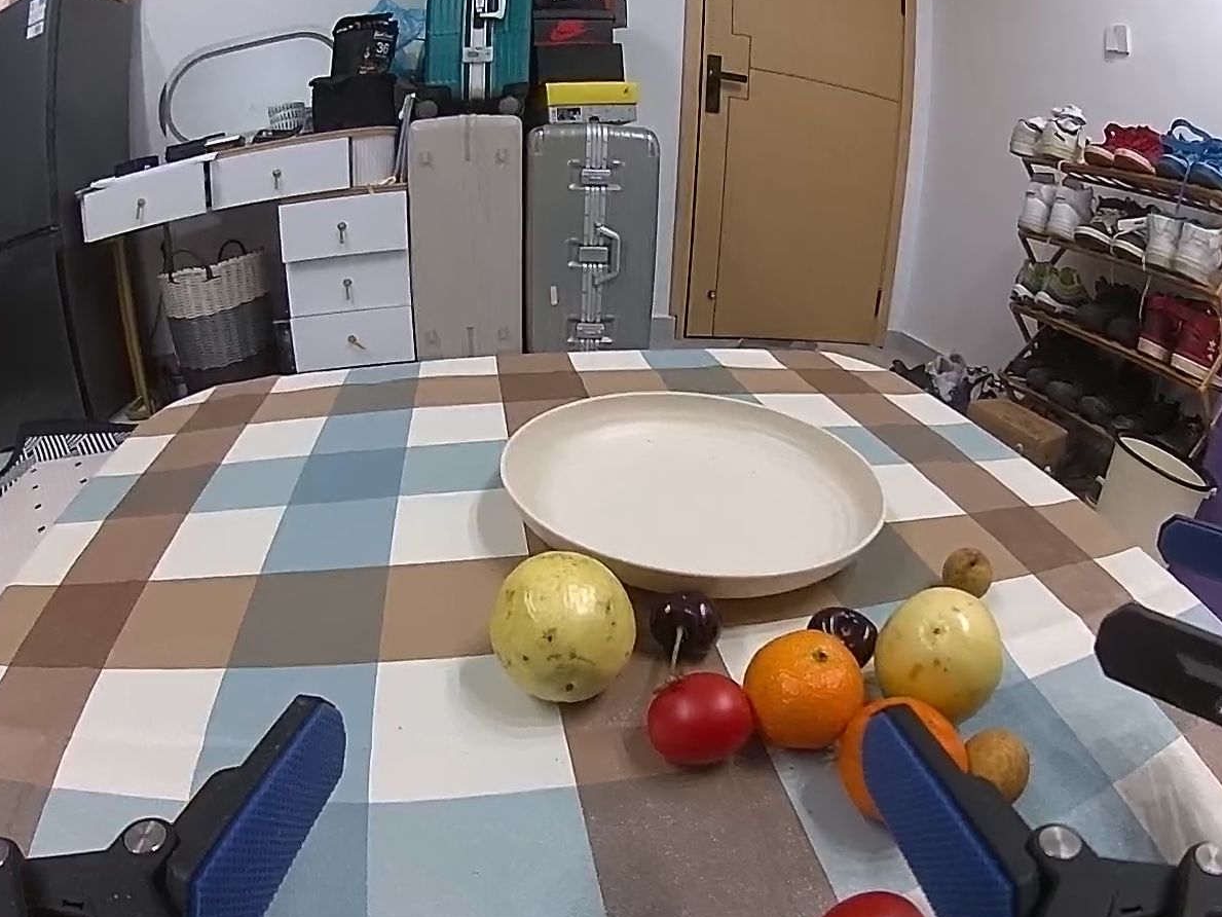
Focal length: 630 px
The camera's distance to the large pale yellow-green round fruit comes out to 7.6 inches.
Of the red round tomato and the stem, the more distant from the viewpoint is the stem.
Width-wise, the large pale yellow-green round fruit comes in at 1.9 inches.
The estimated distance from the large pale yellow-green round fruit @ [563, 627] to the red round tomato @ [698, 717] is 1.9 inches.
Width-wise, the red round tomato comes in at 1.3 inches.
